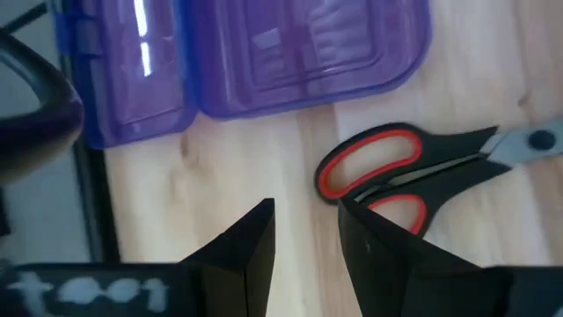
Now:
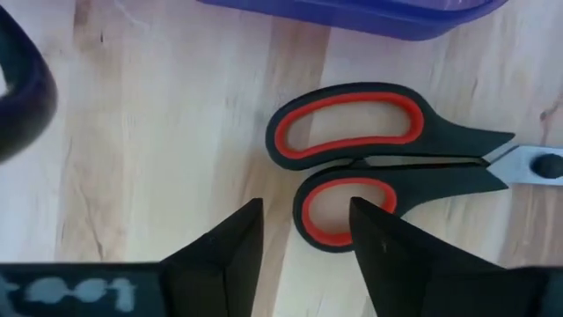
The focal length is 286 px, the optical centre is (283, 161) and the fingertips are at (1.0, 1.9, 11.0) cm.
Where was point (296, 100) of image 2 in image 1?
[327, 156]
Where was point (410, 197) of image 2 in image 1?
[435, 199]
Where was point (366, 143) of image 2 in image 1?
[386, 170]
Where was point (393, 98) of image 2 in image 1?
[392, 133]
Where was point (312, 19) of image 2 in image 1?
[317, 104]
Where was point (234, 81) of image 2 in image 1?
[283, 157]
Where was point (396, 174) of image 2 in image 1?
[416, 186]
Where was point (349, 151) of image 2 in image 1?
[376, 180]
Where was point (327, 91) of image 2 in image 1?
[347, 143]
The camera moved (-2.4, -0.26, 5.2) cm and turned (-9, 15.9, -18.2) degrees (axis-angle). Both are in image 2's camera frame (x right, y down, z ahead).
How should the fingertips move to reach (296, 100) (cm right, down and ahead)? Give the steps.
In image 1: (327, 156)
Lens distortion: small
With the camera's turn undone = (327, 156) rotated by (9, -15.9, 18.2) degrees = (255, 113)
Parallax in x = 255 − 296 = -41 px
Pixels from centre = 255 − 283 = -28 px
Depth = (focal length × move right − pixels from centre × move ahead) ÷ parallax = (286 × (-2.4) − (-28) × 5.2) ÷ (-41) = (-686.4 − (-145.6)) ÷ (-41) = -540.8 ÷ (-41) = 13.2 cm
Right of the camera = (x − centre x) × depth ÷ focal length = (296 − 283) × 13.2 ÷ 286 = 0.6 cm
Down from the camera = (y − centre y) × depth ÷ focal length = (100 − 161) × 13.2 ÷ 286 = -2.8 cm
Offset = (right, down, depth) − fingertips = (0.6, -2.8, 13.2) − (1.0, 1.9, 11.0) = (-0.4, -4.7, 2.2) cm
Between the fingers? no
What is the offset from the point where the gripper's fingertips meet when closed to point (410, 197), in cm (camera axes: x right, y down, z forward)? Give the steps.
In image 1: (435, 199)
Lens distortion: small
With the camera's turn undone = (435, 199) rotated by (9, -15.9, 18.2) degrees = (333, 182)
Parallax in x = 333 − 410 = -77 px
Pixels from centre = 333 − 283 = 50 px
Depth = (focal length × move right − pixels from centre × move ahead) ÷ parallax = (286 × (-2.4) − 50 × 5.2) ÷ (-77) = (-686.4 − 260) ÷ (-77) = -946.4 ÷ (-77) = 12.3 cm
Right of the camera = (x − centre x) × depth ÷ focal length = (410 − 283) × 12.3 ÷ 286 = 5.5 cm
Down from the camera = (y − centre y) × depth ÷ focal length = (197 − 161) × 12.3 ÷ 286 = 1.5 cm
Offset = (right, down, depth) − fingertips = (5.5, 1.5, 12.3) − (1.0, 1.9, 11.0) = (4.5, -0.4, 1.3) cm
Between the fingers? maybe
